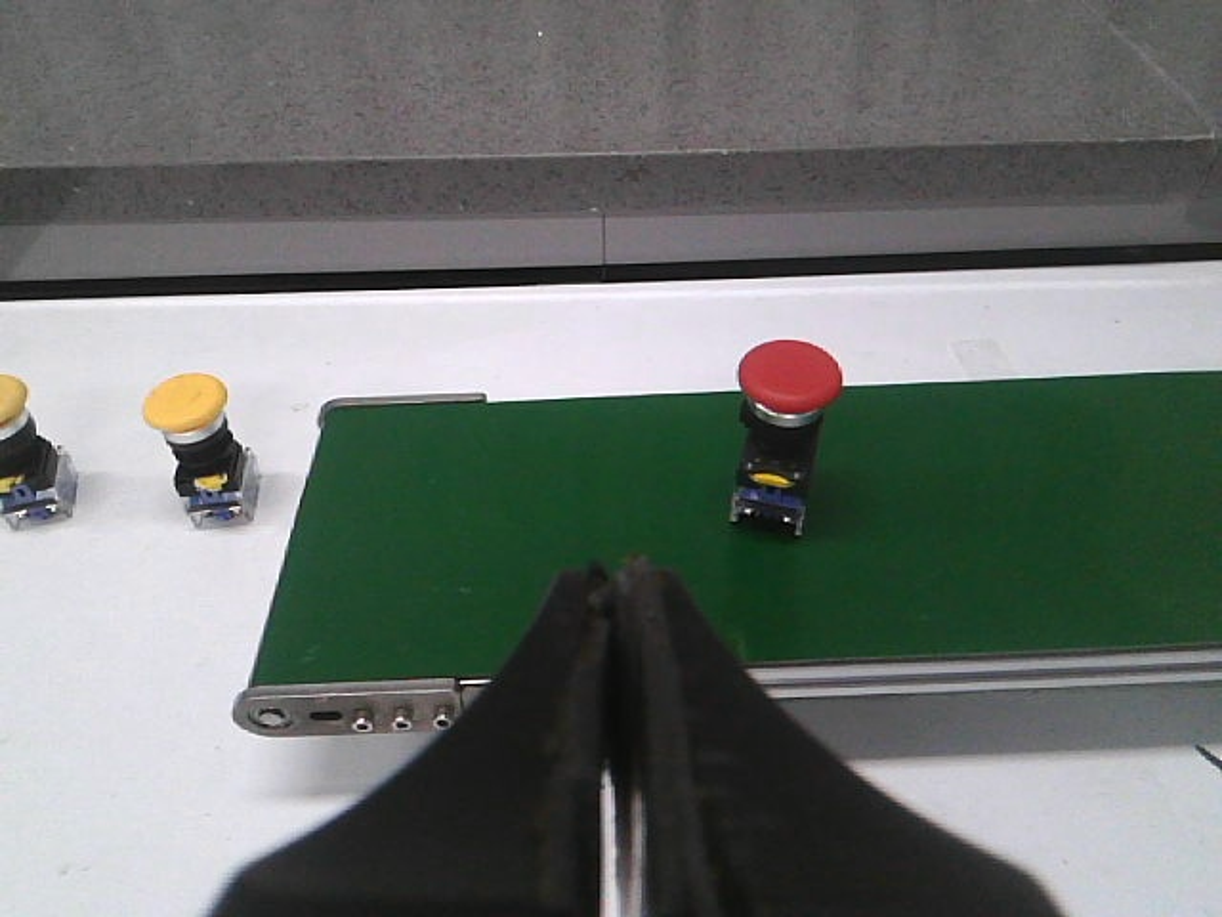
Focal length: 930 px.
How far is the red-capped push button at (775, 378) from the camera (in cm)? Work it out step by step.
Actual size ~ 3.7 cm
Opposite edges: (739, 378), (841, 378)
Size in the image = 841 - 739 = 102 px
Depth = focal length * actual size / size in the image = 930 * 3.7 / 102 = 33.7 cm
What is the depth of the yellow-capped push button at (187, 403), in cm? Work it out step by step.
Actual size ~ 3.6 cm
Opposite edges: (146, 403), (226, 403)
Size in the image = 226 - 146 = 80 px
Depth = focal length * actual size / size in the image = 930 * 3.6 / 80 = 41.9 cm
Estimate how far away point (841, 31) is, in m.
0.701
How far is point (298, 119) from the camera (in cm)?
60.7
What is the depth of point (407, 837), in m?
0.064
